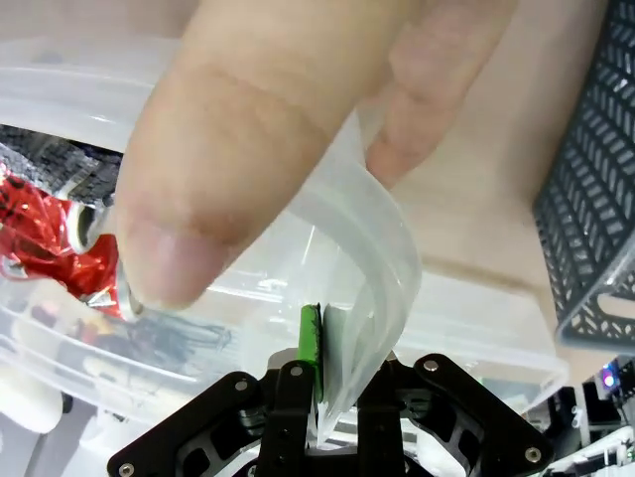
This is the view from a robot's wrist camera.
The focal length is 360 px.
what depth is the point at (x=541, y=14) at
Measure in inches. 6.7 in from the camera.
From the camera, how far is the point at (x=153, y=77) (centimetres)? Its depth is about 25.1 cm.
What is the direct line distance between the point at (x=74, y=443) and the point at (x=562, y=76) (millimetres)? roughly 1667 mm
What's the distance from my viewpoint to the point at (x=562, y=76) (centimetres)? About 19.5 cm from the camera.
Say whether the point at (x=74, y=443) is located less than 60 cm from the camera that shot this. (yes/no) no
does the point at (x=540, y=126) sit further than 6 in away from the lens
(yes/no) yes
